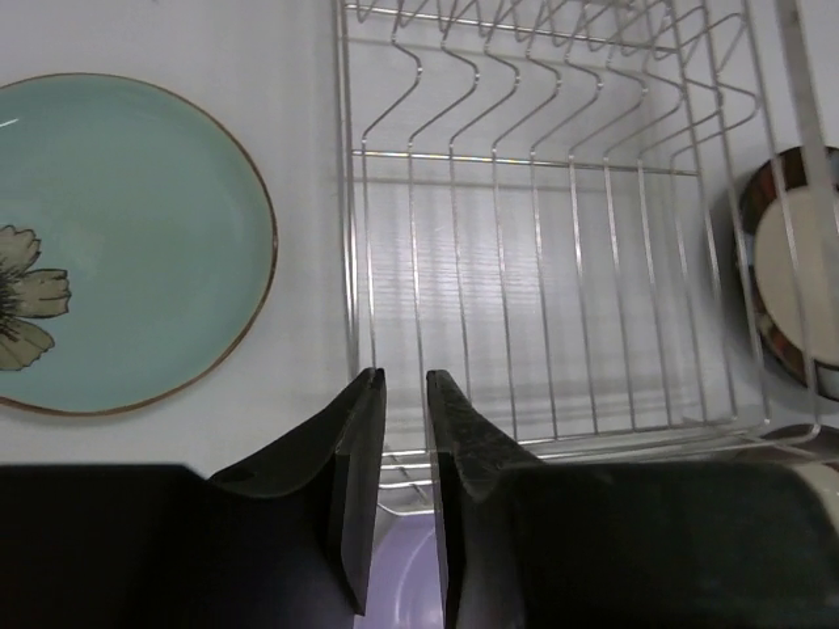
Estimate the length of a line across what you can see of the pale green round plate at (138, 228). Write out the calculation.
True span: about 19.8 cm
Opposite edges: (138, 81), (138, 406)
Span in pixels = 406 - 81 = 325 px
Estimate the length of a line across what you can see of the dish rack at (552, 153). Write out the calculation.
True span: about 28.1 cm
Opposite edges: (345, 258), (747, 245)
Span in pixels = sqrt((747 - 345)^2 + (258 - 245)^2) = 402 px
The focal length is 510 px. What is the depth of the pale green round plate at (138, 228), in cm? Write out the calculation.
Distance = focal length * true span / span in pixels = 510 * 19.8 / 325 = 31.1 cm
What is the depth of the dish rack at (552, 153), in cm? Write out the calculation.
Distance = focal length * true span / span in pixels = 510 * 28.1 / 402 = 35.6 cm
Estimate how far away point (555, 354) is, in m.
0.368
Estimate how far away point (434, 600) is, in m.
0.317
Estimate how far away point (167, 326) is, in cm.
30.1
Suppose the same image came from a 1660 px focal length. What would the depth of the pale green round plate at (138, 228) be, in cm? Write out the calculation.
Distance = focal length * true span / span in pixels = 1660 * 19.8 / 325 = 101.1 cm
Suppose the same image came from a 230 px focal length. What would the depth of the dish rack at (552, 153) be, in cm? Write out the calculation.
Distance = focal length * true span / span in pixels = 230 * 28.1 / 402 = 16.1 cm
